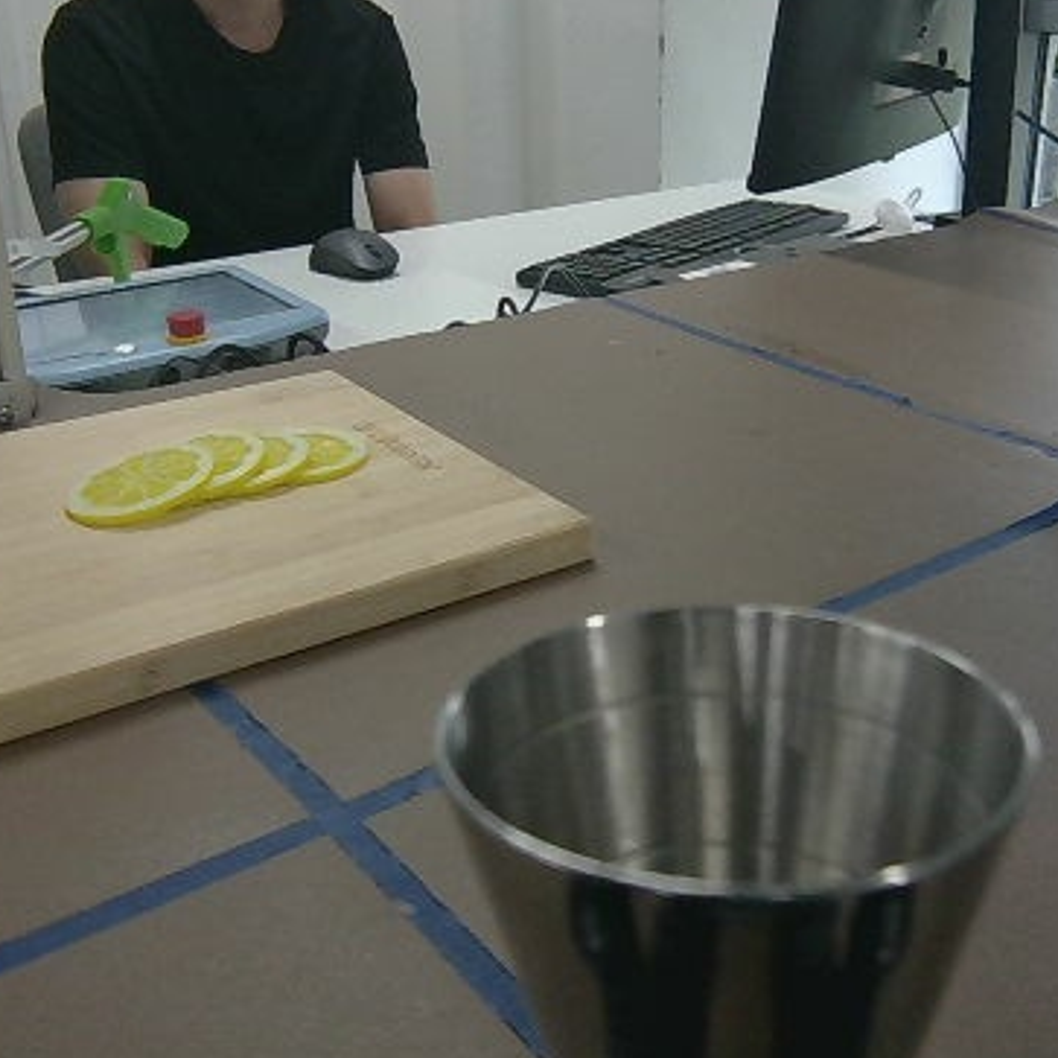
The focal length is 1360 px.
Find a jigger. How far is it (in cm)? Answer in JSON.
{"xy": [735, 811], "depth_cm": 13.0}
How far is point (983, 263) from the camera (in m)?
0.997
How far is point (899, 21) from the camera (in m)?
1.165
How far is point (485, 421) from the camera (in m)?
0.680
